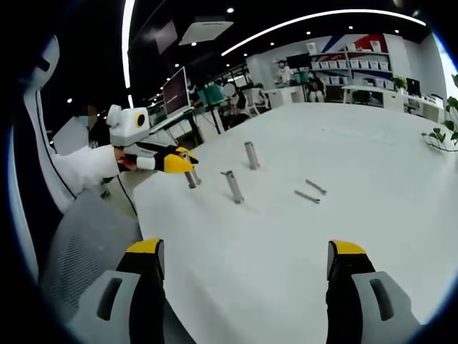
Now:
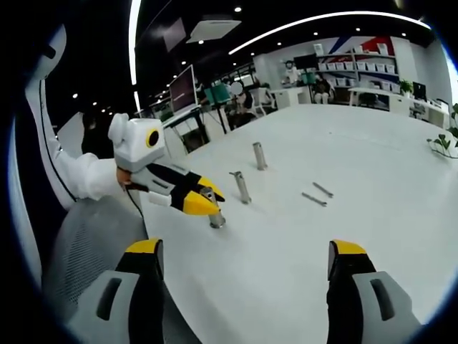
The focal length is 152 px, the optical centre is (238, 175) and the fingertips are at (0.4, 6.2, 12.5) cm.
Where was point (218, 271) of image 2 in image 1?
[214, 269]
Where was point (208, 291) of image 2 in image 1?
[208, 287]
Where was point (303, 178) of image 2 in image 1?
[296, 176]
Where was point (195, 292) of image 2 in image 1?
[191, 291]
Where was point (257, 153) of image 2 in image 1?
[249, 152]
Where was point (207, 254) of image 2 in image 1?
[203, 252]
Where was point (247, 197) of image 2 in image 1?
[240, 196]
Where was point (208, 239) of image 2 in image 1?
[203, 238]
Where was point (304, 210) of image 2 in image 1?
[297, 208]
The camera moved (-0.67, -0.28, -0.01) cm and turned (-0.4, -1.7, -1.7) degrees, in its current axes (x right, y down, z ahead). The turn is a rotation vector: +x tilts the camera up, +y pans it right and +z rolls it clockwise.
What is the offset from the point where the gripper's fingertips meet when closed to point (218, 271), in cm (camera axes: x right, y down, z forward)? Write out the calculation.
Same point in image 1: (214, 269)
Lens distortion: too large to triangulate
Estimated depth: about 17.3 cm
Right of the camera: about -2.6 cm
Down from the camera: about 12.8 cm
Offset = (right, down, depth) - fingertips = (-2.6, 12.8, 17.3) - (0.4, 6.2, 12.5) = (-3.0, 6.6, 4.8) cm
Between the fingers? no
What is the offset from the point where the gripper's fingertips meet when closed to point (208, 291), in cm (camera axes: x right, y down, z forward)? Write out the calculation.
Same point in image 1: (208, 287)
Lens distortion: too large to triangulate
Estimated depth: about 14.9 cm
Right of the camera: about -3.8 cm
Down from the camera: about 14.7 cm
Offset = (right, down, depth) - fingertips = (-3.8, 14.7, 14.9) - (0.4, 6.2, 12.5) = (-4.2, 8.5, 2.4) cm
Between the fingers? no
